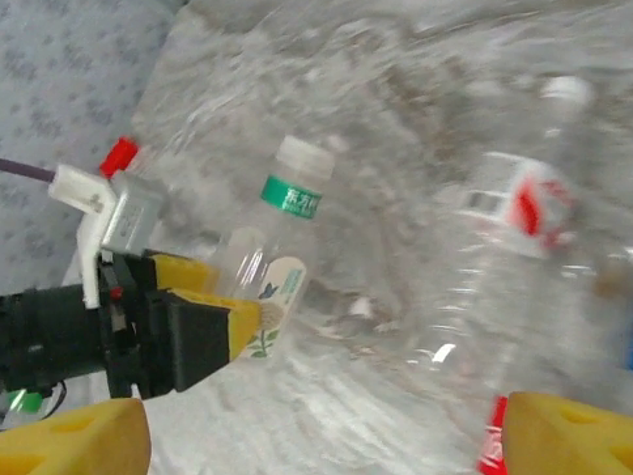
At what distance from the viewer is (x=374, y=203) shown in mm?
470

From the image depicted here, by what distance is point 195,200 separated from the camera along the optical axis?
25.00 inches

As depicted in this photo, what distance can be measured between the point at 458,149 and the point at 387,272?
0.400ft

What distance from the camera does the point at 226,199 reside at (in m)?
0.60

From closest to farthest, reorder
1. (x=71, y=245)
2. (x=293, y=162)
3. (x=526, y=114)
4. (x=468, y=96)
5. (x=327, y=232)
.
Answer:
1. (x=293, y=162)
2. (x=526, y=114)
3. (x=468, y=96)
4. (x=327, y=232)
5. (x=71, y=245)

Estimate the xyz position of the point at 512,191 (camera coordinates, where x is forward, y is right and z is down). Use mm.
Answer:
(327, 126, -30)

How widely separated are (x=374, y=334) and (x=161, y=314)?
0.19 m

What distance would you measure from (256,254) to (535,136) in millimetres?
237

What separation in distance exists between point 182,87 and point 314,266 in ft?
1.36

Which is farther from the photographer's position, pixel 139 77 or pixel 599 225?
pixel 139 77

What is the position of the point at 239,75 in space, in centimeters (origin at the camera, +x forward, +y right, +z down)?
(67.4, -10.2, -21.6)

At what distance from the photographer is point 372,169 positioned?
19.12 inches

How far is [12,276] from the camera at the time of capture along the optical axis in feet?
2.49

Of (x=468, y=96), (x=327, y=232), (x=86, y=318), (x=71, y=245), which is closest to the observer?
(x=86, y=318)

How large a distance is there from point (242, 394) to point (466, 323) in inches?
8.88

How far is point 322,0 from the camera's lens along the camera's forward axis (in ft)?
2.05

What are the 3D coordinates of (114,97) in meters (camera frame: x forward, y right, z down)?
(0.841, -0.335, -0.232)

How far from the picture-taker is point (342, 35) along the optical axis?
0.58 m

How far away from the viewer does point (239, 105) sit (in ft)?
2.13

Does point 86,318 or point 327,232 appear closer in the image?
point 86,318

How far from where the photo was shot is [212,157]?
25.40 inches

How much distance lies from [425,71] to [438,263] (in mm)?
196

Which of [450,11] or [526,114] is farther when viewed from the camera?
[450,11]
